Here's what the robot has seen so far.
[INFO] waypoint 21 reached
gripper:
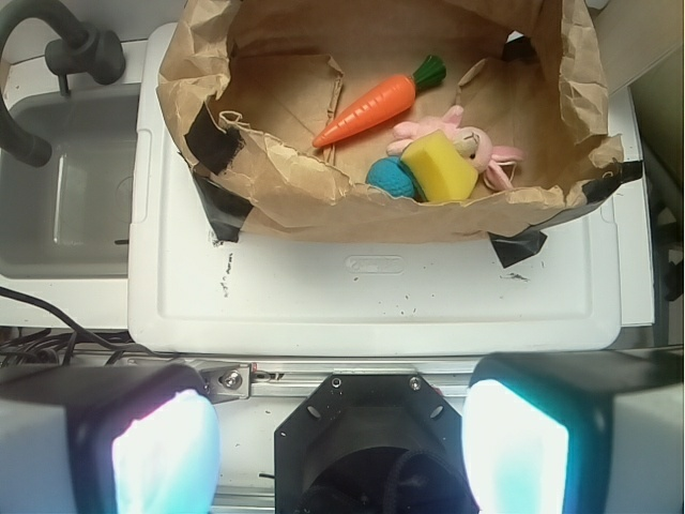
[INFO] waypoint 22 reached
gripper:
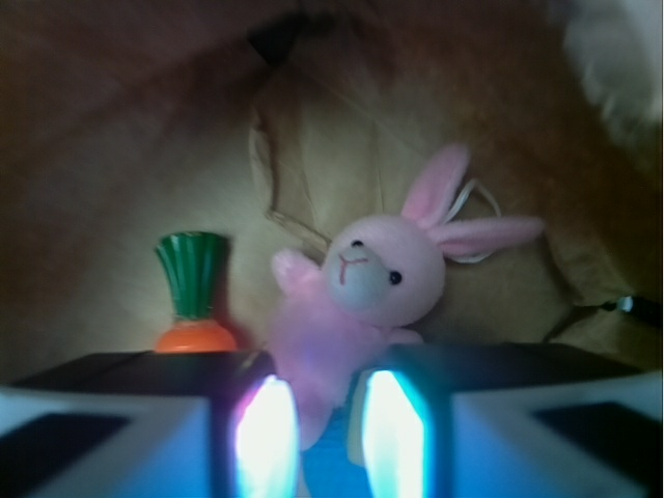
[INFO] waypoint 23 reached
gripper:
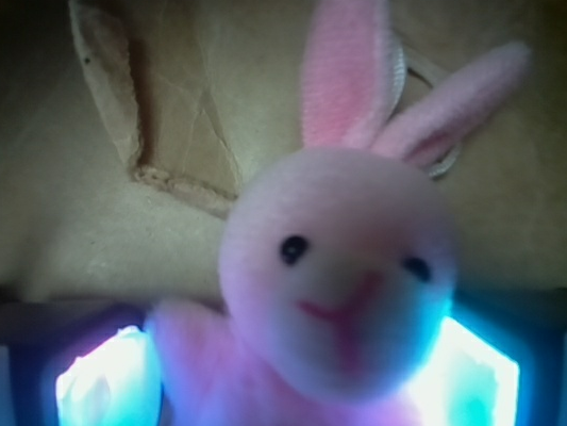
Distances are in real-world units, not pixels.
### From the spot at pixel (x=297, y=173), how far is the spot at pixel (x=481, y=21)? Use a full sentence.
The spot at pixel (x=481, y=21) lies at a distance from the spot at pixel (x=297, y=173) of about 50 mm.

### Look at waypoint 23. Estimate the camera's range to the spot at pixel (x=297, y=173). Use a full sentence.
In camera coordinates, the spot at pixel (x=297, y=173) has a depth of 70 mm.

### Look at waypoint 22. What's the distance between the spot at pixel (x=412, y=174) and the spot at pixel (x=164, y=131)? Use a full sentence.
Measured point to point, the spot at pixel (x=412, y=174) and the spot at pixel (x=164, y=131) are 92 mm apart.

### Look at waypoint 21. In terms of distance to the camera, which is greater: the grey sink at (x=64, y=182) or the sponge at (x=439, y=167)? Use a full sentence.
Comparing the grey sink at (x=64, y=182) with the sponge at (x=439, y=167), the object at greater depth is the grey sink.

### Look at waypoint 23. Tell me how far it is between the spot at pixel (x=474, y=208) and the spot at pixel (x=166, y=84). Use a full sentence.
Between the spot at pixel (x=474, y=208) and the spot at pixel (x=166, y=84), the distance is 67 mm.

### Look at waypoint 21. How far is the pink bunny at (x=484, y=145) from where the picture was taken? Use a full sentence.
From where the picture was taken, the pink bunny at (x=484, y=145) is about 257 mm away.

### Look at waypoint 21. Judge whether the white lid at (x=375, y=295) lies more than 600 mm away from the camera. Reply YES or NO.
NO

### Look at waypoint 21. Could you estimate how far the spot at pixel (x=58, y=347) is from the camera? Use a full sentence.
The camera depth at the spot at pixel (x=58, y=347) is 294 mm.

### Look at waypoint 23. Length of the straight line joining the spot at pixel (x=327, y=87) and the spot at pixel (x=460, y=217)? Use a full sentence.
The spot at pixel (x=327, y=87) and the spot at pixel (x=460, y=217) sit about 38 mm from each other.

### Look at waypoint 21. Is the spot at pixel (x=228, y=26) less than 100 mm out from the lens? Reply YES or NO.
NO

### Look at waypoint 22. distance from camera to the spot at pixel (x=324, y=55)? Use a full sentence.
The camera depth at the spot at pixel (x=324, y=55) is 114 mm.

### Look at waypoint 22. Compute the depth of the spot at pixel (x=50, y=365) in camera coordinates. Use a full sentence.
The camera depth at the spot at pixel (x=50, y=365) is 128 mm.

